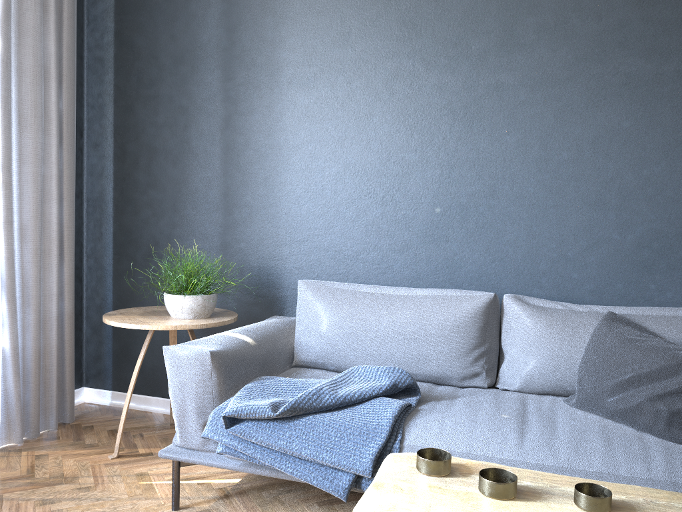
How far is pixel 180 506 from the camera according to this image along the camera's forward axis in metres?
2.16

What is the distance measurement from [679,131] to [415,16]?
1.22 meters

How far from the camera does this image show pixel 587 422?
1938mm

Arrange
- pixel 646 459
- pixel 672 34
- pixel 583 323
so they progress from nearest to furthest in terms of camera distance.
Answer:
pixel 646 459
pixel 583 323
pixel 672 34

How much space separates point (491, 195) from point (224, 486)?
65.3 inches

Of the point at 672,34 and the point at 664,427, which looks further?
the point at 672,34

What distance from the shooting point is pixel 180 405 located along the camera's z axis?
2.10 m

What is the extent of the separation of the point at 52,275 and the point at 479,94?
2.15m

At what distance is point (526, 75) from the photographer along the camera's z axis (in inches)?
100

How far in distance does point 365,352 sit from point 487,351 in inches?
19.1

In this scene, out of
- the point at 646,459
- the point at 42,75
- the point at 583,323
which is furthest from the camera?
the point at 42,75

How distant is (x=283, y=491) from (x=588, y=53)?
217 cm

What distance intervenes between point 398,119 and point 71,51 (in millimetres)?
1617

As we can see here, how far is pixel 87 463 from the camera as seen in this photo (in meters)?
2.50

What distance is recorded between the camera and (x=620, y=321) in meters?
2.14

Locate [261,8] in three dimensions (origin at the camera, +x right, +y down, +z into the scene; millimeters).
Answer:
(-391, -1262, 2902)

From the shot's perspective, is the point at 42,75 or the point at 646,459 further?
the point at 42,75

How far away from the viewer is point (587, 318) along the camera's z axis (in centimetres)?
221

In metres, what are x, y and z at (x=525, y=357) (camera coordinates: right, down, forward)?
(0.71, 0.35, 2.26)

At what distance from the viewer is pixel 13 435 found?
268 cm

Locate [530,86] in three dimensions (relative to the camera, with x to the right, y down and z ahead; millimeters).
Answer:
(816, -770, 2542)

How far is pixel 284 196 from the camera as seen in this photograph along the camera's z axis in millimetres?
2918

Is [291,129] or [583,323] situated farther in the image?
[291,129]
